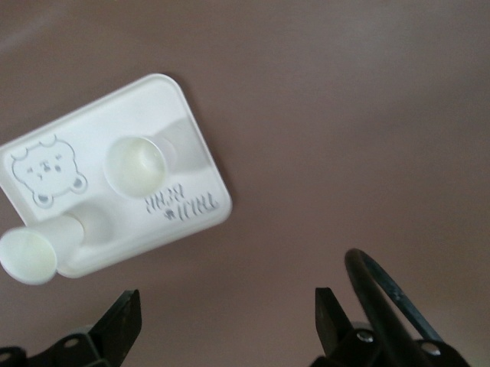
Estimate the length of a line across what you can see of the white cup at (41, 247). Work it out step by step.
Actual size ≈ 7.6 cm
Endpoints: (36, 224), (50, 278)
Apparent size = √((50 - 36)² + (278 - 224)²) = 56 px
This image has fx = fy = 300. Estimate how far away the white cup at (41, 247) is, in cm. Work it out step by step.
Depth = focal length × actual size / apparent size = 300 × 7.6 / 56 = 40.7 cm
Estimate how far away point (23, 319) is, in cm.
51.3
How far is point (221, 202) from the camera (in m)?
0.43
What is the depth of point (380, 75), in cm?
38.0
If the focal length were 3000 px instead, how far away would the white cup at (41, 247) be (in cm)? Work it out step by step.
Depth = focal length × actual size / apparent size = 3000 × 7.6 / 56 = 407.1 cm
